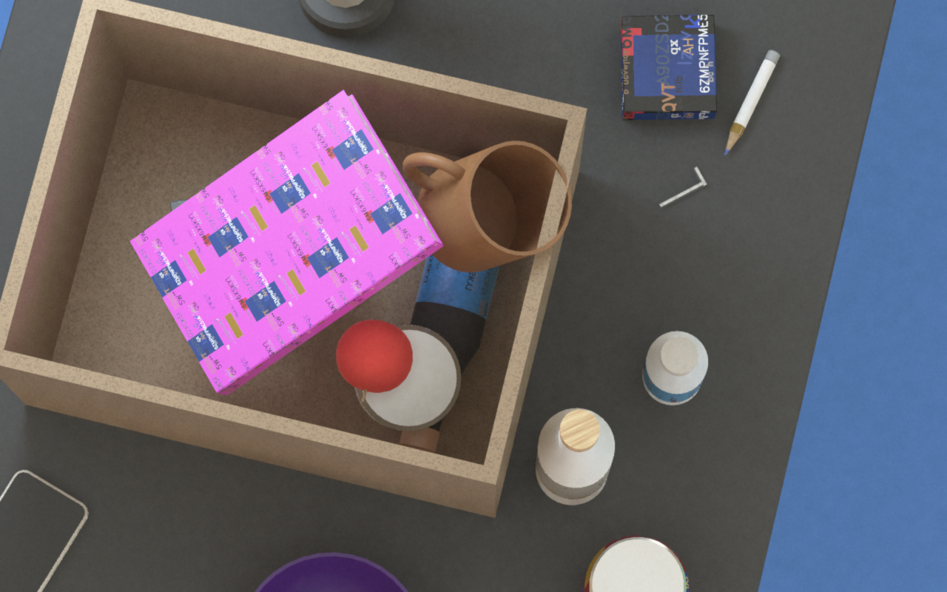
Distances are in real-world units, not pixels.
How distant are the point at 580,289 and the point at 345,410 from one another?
21.9cm

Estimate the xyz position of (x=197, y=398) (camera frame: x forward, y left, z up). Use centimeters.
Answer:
(241.6, 20.9, -7.8)

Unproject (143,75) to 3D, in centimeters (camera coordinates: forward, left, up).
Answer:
(265.9, 27.5, 18.4)

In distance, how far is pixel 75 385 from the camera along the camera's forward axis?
2433mm

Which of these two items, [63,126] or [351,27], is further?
[351,27]

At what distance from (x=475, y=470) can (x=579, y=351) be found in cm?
26.8

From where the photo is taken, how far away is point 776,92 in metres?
2.683

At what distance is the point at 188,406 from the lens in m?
2.415

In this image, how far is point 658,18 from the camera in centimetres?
266.4

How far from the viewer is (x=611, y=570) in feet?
8.243

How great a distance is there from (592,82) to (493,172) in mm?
204

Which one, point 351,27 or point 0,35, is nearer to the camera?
point 351,27

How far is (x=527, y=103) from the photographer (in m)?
2.456

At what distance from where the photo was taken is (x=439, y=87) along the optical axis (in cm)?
245.9

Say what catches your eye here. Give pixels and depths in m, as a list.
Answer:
- book [285,243]: 2.462 m
- hex key [686,191]: 2.664 m

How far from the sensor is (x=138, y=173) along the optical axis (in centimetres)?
267.0

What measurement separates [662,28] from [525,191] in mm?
242

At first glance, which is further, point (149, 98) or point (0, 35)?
point (0, 35)
